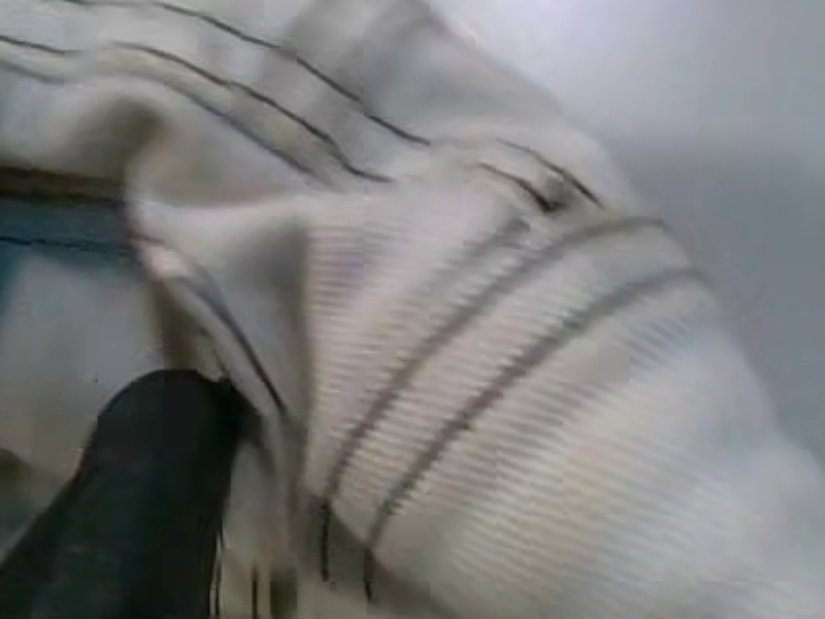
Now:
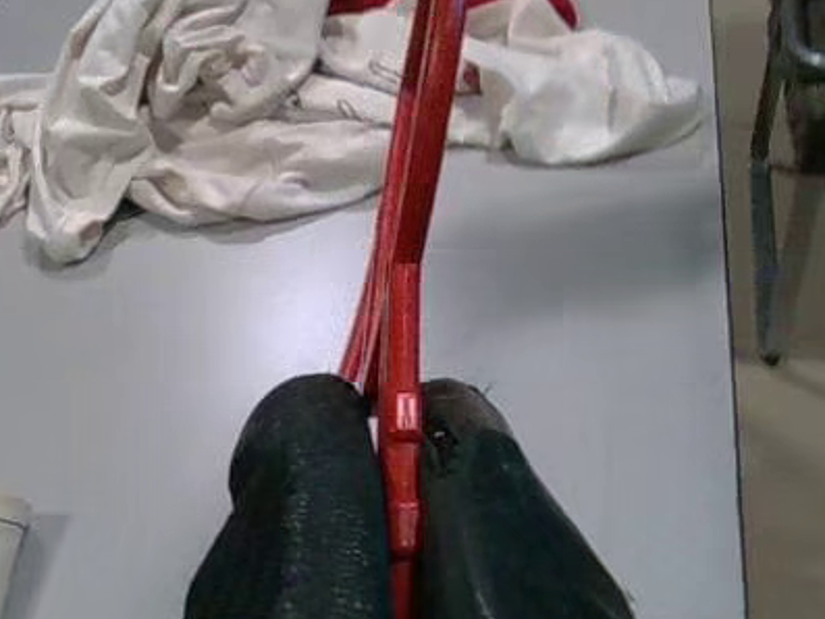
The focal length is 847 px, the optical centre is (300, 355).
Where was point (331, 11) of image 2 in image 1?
out of view
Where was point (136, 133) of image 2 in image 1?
out of view
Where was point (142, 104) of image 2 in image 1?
out of view
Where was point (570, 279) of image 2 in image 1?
out of view
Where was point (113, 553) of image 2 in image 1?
out of view
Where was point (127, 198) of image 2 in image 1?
out of view
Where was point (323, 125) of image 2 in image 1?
out of view
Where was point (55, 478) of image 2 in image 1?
out of view
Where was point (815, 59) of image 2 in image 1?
out of view
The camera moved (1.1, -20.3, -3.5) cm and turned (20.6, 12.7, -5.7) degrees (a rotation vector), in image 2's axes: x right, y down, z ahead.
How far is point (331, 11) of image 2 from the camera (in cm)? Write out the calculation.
Same point in image 1: out of view, so can't triangulate
Depth by eye ~ 56.9 cm
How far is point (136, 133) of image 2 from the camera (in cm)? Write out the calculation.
Same point in image 1: out of view, so can't triangulate
Depth by eye ~ 51.9 cm
